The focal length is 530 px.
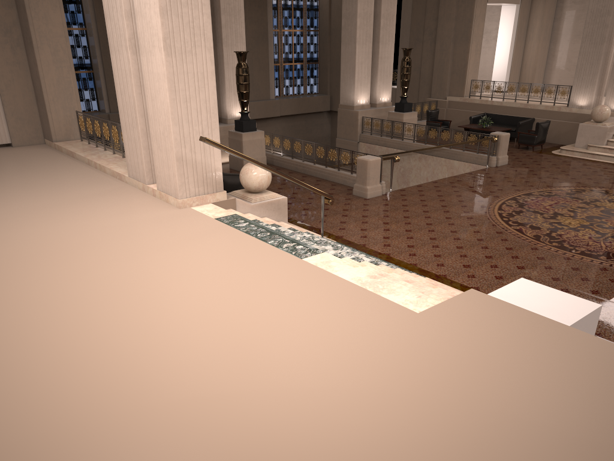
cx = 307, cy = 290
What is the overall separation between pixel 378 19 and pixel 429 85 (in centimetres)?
448

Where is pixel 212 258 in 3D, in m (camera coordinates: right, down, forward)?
(-1.00, -0.35, 5.58)

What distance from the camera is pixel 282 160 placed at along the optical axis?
544 inches

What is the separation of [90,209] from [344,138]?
1204 centimetres

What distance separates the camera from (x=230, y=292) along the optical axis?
4825mm

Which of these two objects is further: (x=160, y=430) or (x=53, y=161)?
(x=53, y=161)

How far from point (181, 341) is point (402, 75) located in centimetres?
1459

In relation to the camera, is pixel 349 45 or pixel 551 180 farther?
pixel 349 45

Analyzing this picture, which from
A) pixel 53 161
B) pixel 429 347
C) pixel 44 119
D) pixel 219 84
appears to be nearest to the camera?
pixel 429 347

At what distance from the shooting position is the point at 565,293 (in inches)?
203

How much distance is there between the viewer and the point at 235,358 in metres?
3.84

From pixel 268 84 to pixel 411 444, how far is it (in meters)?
21.8

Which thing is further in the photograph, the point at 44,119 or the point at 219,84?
the point at 219,84

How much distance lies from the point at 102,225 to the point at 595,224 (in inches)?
330

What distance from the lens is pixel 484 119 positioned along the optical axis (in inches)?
668

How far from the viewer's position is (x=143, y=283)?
5011mm

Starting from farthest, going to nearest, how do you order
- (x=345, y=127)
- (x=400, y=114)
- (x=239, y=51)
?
(x=345, y=127) → (x=400, y=114) → (x=239, y=51)

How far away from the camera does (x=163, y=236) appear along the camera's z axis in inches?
245

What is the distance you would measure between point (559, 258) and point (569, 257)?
169 mm

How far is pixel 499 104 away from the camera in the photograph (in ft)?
59.6

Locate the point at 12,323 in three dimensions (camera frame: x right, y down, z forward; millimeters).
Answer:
(-2404, 262, 4318)

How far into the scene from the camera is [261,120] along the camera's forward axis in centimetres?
2321

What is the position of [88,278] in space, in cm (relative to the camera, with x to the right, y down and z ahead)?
(-212, -12, 511)
